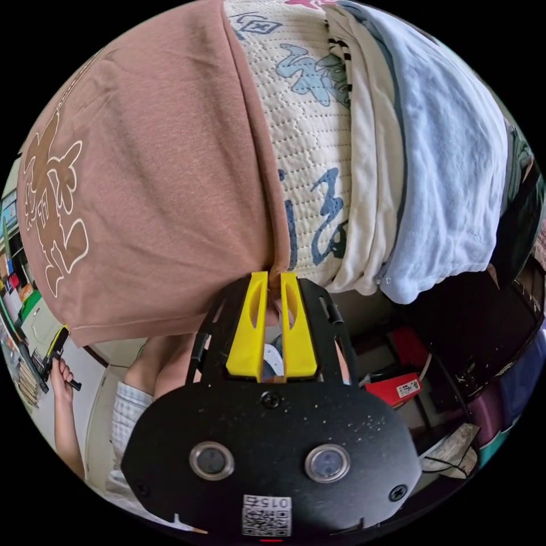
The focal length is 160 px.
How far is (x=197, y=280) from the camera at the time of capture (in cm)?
13.0

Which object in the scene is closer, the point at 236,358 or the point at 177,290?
the point at 236,358

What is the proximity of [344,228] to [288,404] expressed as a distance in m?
0.13

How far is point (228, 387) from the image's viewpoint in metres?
0.05

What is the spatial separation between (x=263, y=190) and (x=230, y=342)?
0.327ft

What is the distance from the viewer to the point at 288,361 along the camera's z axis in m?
0.06

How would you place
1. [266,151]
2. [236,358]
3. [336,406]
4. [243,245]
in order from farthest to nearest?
[243,245]
[266,151]
[236,358]
[336,406]

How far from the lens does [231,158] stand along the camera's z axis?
8.6 cm

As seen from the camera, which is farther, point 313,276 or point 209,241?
point 313,276

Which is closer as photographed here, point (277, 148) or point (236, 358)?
point (236, 358)

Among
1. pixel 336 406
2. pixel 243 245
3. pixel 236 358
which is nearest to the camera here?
pixel 336 406

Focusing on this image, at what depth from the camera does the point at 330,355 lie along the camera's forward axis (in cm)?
6.3

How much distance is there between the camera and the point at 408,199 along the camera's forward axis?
0.09 m

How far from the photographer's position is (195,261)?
0.12 meters

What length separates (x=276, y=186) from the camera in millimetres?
99

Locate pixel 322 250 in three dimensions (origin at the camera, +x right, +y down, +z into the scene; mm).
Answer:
(43, -24, 137)

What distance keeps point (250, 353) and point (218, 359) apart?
0.048 ft

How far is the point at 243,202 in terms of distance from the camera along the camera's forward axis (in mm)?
107

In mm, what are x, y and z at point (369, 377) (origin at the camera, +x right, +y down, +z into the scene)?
(359, 376, 468)

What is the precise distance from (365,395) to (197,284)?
0.460 feet

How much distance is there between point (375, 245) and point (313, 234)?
0.06m

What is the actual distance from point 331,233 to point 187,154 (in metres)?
0.12

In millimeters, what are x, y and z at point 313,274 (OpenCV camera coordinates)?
(39, -3, 156)
